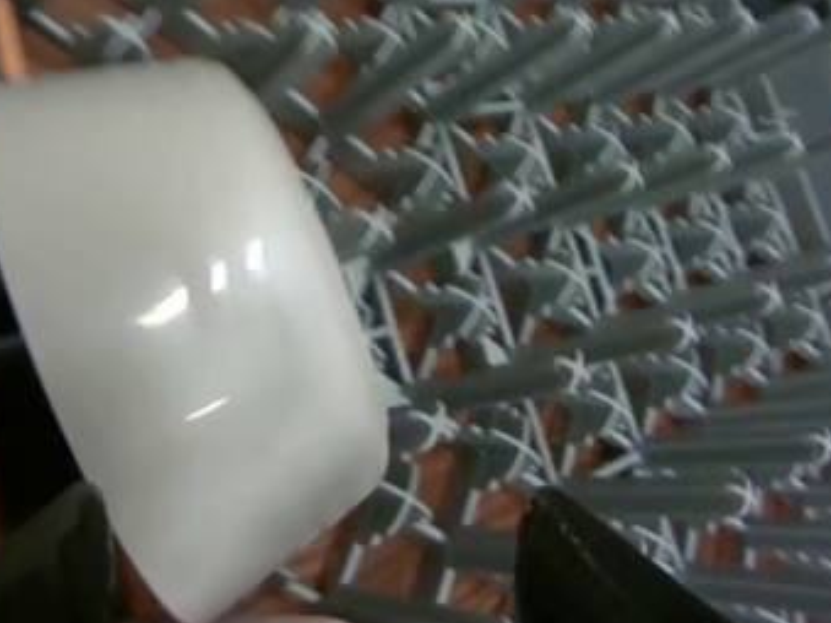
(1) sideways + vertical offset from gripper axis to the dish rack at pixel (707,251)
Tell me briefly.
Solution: Move the gripper 7.1 inches right and 3.4 inches down.
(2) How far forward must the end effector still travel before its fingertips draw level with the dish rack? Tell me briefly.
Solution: About 10.2 inches, forward only.
